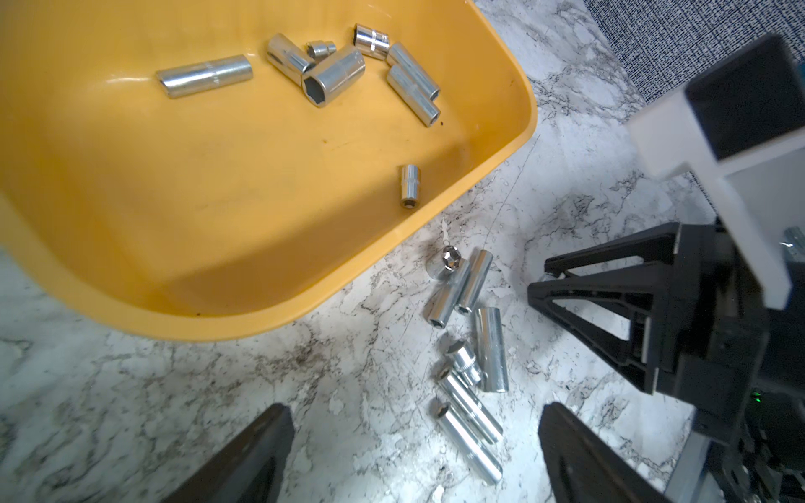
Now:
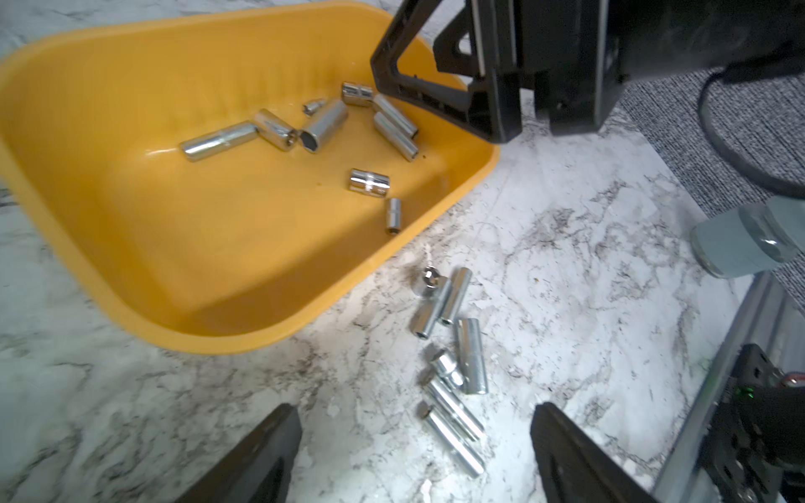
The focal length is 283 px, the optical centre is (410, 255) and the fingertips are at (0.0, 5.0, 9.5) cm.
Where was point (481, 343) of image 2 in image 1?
[500, 335]
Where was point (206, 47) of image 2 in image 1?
out of view
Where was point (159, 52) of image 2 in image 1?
out of view
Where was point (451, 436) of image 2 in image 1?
[469, 438]
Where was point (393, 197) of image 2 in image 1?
[408, 164]
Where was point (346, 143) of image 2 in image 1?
[356, 98]
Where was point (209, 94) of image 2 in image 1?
[195, 15]
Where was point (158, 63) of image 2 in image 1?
out of view
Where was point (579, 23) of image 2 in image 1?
out of view
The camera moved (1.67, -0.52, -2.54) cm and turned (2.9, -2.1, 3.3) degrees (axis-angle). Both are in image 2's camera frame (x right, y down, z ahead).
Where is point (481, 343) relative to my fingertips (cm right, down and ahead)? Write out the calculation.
Match in image 1: (500, 335)
Lens distortion: small
Corrected for the turn = (500, 335) rotated by (-2.9, 2.1, -3.3) degrees = (518, 346)
Parallax in x = 518 - 481 = 37 px
Pixels from centre = 518 - 410 = 108 px
Depth = (focal length * move right - pixels from centre * move ahead) / parallax = (283 * 1.67 - 108 * (-2.54)) / 37 = (472.61 - (-274.32)) / 37 = 746.93 / 37 = 20.2 cm
Right of the camera: about 5.0 cm
Down from the camera: about 5.9 cm
From the fingertips = (right, down, depth) - fingertips = (5.0, 5.9, 20.2) - (0.0, 5.0, 9.5) = (5.0, 0.9, 10.7) cm
Would the fingertips close on that exact spot? no
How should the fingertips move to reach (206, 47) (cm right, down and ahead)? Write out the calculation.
Match in image 1: out of view, so can't triangulate
Estimated depth: about 15.6 cm
Right of the camera: about -11.3 cm
Down from the camera: about -10.8 cm
From the fingertips = (right, down, depth) - fingertips = (-11.3, -10.8, 15.6) - (0.0, 5.0, 9.5) = (-11.3, -15.8, 6.1) cm
Would the fingertips close on that exact spot? no
